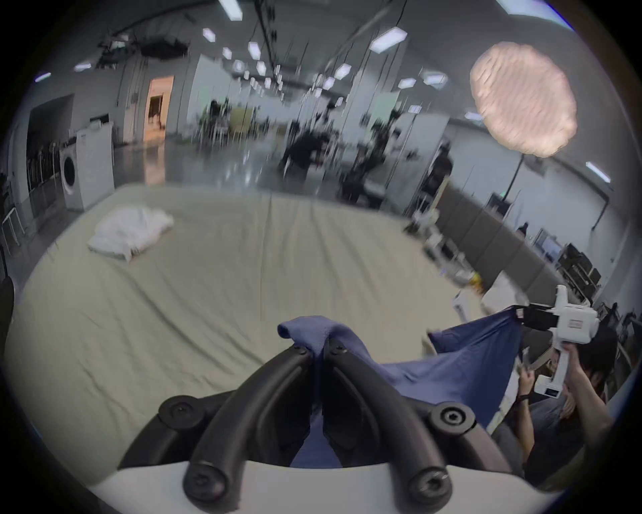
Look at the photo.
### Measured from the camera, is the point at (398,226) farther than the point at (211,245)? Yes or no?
yes

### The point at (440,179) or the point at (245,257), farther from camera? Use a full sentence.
Between the point at (440,179) and the point at (245,257), the one lying at greater depth is the point at (440,179).

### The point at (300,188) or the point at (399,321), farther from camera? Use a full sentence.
Of the pair the point at (300,188) and the point at (399,321), the one farther out is the point at (300,188).

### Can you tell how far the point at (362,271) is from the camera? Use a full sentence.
In this image, the depth of the point at (362,271) is roughly 59.0 centimeters.

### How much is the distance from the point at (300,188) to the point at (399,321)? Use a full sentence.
The straight-line distance between the point at (300,188) and the point at (399,321) is 249.6 centimeters.

